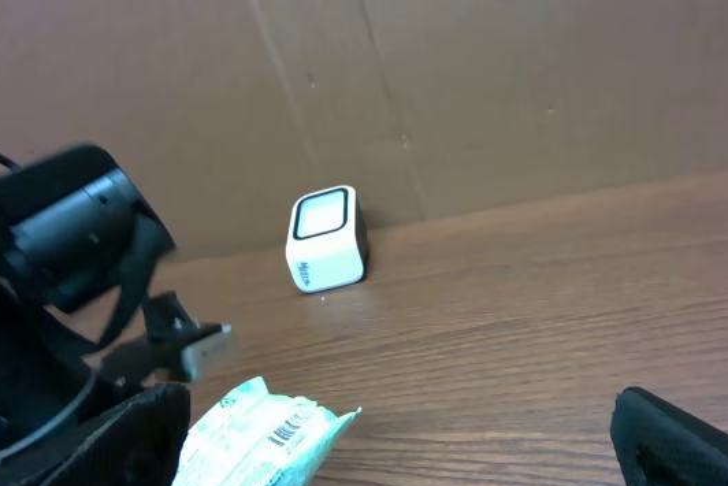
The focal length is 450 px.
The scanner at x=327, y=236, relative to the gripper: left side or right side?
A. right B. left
B
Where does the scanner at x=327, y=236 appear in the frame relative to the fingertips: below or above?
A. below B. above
B
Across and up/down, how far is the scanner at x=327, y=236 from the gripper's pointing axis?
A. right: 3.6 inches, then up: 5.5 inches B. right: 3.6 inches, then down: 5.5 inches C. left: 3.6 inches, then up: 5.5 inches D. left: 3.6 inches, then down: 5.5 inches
D
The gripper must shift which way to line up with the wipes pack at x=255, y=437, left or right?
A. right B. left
B
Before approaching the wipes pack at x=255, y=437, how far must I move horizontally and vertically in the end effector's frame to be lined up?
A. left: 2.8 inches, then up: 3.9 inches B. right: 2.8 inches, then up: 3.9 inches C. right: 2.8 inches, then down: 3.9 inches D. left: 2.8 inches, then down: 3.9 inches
D
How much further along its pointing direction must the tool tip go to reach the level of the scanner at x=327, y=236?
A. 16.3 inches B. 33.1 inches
A
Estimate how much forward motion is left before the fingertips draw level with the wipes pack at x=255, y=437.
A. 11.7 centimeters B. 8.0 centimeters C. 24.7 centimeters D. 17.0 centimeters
B
